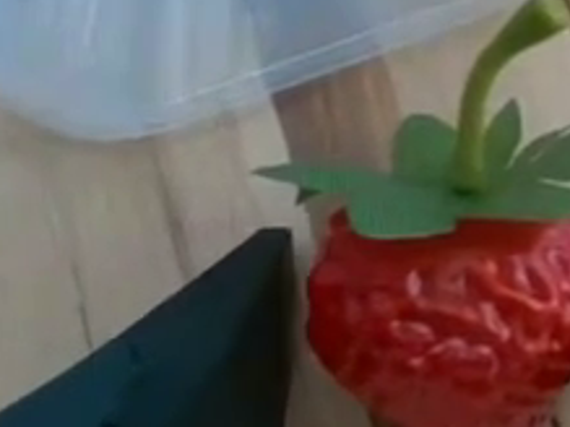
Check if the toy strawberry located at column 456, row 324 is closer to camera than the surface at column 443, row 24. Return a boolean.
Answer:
True
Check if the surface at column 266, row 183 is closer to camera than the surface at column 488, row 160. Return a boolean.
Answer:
False
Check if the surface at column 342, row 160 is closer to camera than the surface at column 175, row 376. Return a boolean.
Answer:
False
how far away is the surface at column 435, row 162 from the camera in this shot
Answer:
Depth: 95 mm.
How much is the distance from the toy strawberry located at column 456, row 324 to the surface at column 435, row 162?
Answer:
Roughly 20 mm.
